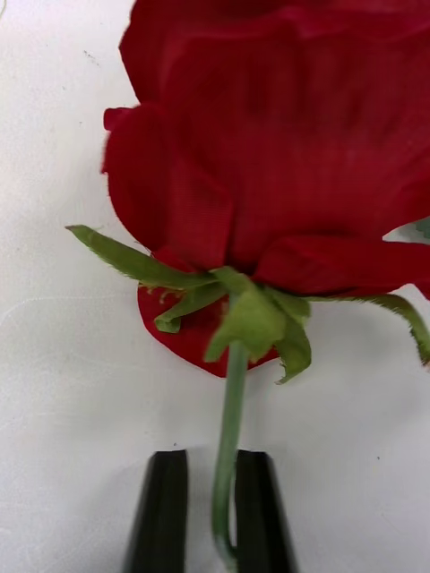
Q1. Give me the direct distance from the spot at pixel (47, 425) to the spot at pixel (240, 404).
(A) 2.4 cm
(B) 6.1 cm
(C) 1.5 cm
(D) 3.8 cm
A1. B

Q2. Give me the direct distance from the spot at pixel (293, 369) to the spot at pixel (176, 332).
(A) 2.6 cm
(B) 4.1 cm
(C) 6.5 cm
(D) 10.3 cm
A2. B

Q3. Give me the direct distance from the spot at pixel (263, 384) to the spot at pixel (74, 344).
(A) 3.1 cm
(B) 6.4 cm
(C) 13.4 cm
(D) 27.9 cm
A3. B

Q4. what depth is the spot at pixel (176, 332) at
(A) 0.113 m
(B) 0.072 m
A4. A

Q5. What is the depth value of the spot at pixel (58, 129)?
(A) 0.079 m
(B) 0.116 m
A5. B

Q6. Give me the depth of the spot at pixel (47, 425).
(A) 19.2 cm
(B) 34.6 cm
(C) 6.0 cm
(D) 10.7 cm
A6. D

